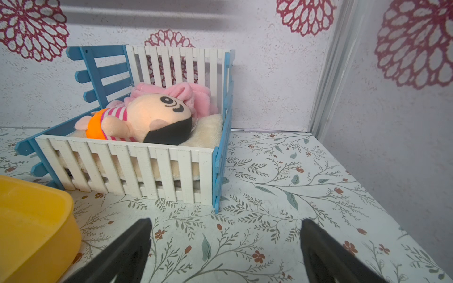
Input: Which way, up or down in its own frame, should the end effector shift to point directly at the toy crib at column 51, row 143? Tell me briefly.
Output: You'd move down.
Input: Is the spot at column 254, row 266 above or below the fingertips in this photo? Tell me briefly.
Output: In the photo, the spot at column 254, row 266 is below the fingertips.
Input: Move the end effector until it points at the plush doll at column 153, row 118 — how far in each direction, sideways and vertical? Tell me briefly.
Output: Correction is 11.5 cm to the left and 0.2 cm up.
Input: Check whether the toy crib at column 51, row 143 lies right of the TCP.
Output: No
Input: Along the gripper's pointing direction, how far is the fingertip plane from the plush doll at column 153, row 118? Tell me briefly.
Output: Around 17.7 cm forward.
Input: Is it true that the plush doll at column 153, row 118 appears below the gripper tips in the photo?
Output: No.
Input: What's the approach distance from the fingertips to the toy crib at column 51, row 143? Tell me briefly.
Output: 15.1 cm in the pointing direction.
